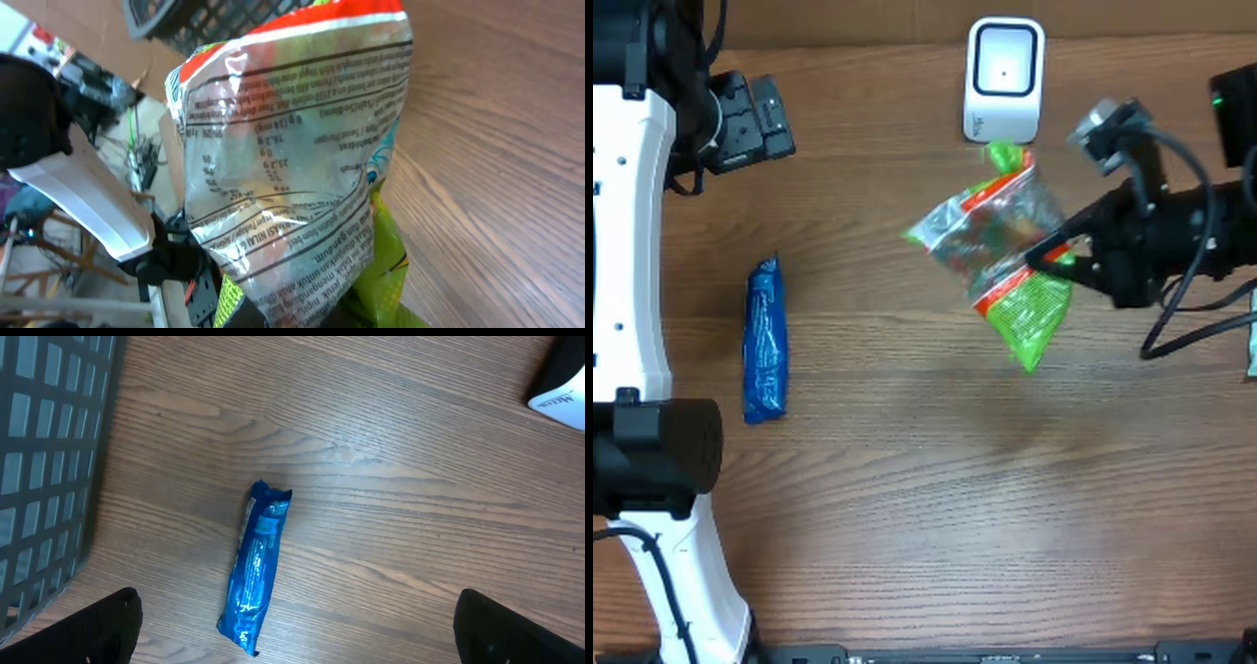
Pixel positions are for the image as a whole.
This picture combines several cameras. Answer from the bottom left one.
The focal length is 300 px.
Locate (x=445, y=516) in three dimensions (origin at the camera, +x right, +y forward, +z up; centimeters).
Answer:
(17.9, 34.8, -1.8)

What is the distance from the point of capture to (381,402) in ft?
1.069

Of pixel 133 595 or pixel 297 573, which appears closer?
pixel 133 595

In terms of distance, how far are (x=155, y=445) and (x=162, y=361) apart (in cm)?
8.8

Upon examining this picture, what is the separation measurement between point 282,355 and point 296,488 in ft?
0.471

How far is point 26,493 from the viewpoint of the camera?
0.653 ft

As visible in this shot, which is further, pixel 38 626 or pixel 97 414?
pixel 38 626

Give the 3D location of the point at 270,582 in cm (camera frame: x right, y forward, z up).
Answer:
(-2.5, 31.9, -8.8)

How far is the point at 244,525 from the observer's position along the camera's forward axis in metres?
0.311

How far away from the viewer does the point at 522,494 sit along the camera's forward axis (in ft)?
1.142

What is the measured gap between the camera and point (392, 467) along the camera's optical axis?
0.337m

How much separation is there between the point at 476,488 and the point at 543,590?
0.535 ft

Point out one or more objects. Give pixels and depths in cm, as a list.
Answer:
- blue packet [256,568]: 30.6 cm

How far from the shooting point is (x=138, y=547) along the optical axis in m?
0.339

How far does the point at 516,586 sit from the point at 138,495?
0.466 m

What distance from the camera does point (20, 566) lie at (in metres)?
0.212

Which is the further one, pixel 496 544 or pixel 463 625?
pixel 496 544

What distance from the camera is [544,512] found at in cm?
35.3
